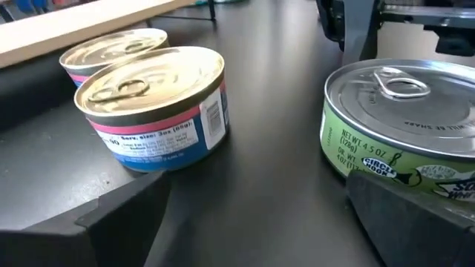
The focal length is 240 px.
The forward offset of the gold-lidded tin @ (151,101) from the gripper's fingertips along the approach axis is 15 mm.
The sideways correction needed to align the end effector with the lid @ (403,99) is 65 mm right.
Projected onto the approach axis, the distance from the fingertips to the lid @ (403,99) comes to 12 mm.
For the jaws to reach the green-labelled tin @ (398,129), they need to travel 53 mm right, 25 mm up and 7 mm back.
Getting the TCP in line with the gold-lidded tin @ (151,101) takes 52 mm left and 32 mm up.
